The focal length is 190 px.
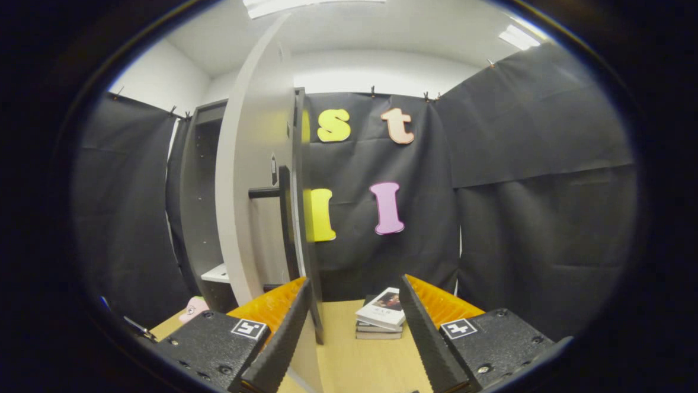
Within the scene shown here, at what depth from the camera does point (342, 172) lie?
37.9cm

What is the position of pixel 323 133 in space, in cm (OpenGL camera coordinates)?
(-5.6, 15.6, -38.8)

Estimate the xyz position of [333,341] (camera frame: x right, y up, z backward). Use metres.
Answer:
(-0.023, -0.225, -0.190)

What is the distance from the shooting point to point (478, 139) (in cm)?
26.5

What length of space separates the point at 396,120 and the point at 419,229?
26.6 centimetres

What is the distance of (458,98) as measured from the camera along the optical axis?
0.970ft

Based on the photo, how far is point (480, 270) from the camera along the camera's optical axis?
27.2 centimetres

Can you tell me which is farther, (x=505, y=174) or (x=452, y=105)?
(x=452, y=105)

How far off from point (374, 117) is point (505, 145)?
10.99 inches

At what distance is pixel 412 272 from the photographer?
0.340 metres

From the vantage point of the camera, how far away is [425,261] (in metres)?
0.338

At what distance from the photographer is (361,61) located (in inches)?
17.00

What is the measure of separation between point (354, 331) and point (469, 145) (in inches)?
15.77

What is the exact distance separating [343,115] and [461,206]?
1.084 ft

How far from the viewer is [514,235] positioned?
20.6cm

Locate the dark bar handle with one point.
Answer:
[272, 193]

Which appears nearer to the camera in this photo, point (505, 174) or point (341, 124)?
point (505, 174)
